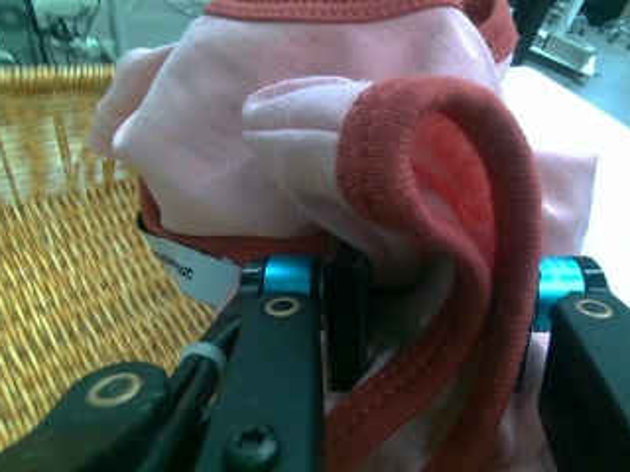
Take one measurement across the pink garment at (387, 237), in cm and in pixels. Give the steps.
Physical size ≈ 12.4 cm
Edges: (166, 237), (581, 237)
Apparent size = 581 − 166 = 415 px
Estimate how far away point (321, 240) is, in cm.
10.8
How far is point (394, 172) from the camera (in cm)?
6.7
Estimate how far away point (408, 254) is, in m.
0.090
